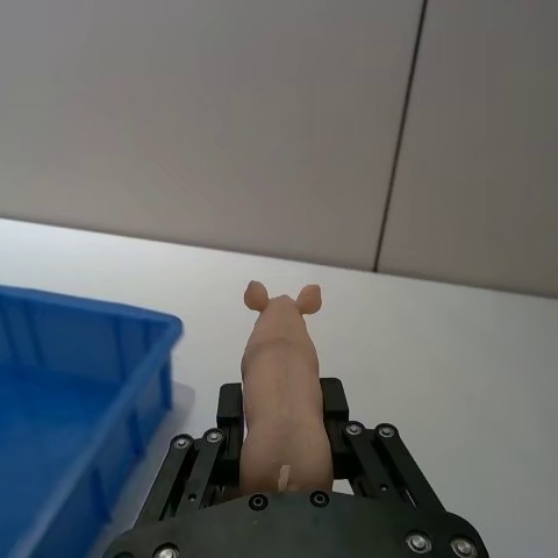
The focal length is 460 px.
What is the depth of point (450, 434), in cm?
34.4
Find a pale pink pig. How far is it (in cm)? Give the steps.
Position in the image: (281, 350)
Edges: (243, 387), (319, 387)
Span in pixels = 319 - 243 = 76 px
True span: about 2.6 cm
Distance from the camera = focal length * true span / span in pixels = 460 * 2.6 / 76 = 15.7 cm
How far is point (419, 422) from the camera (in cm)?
35.3
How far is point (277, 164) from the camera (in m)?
0.525
